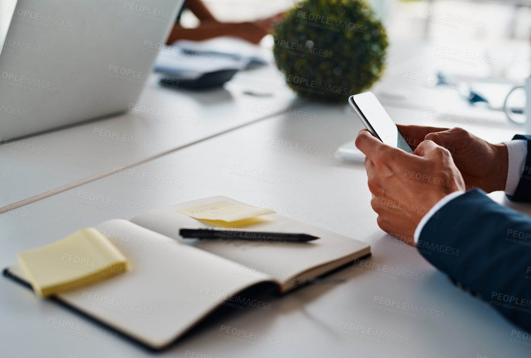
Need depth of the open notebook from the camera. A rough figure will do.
About 61 cm.
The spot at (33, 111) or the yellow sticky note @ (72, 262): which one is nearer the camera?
The yellow sticky note @ (72, 262).
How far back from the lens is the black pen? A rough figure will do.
About 68 cm.
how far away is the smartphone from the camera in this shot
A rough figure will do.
About 81 cm.
